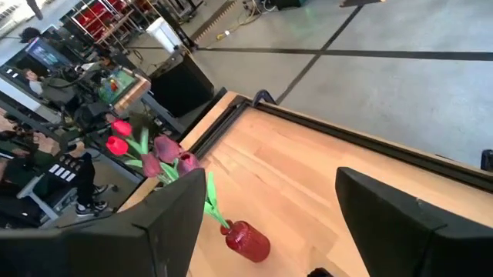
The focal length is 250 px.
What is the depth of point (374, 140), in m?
0.544
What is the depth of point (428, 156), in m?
0.460
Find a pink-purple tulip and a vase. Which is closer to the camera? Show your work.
Pink-purple tulip: pixel (168, 149), depth ≈ 38.7 cm
Vase: pixel (247, 241), depth ≈ 48.0 cm
Depths: 38.7 < 48.0
Answer: pink-purple tulip
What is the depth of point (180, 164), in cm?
31.4
